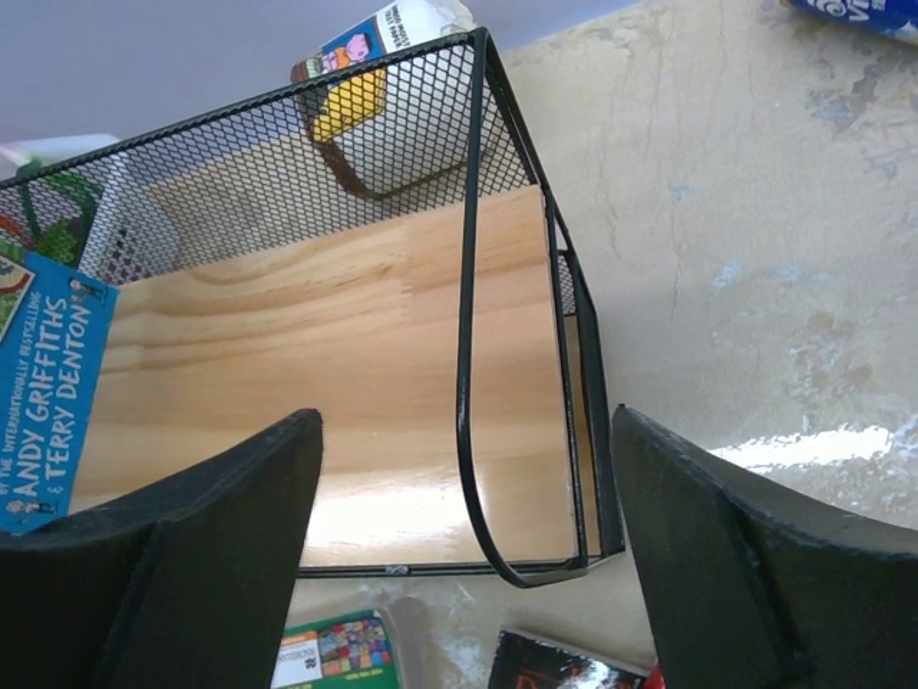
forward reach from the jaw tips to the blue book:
11 centimetres.
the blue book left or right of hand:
Left.
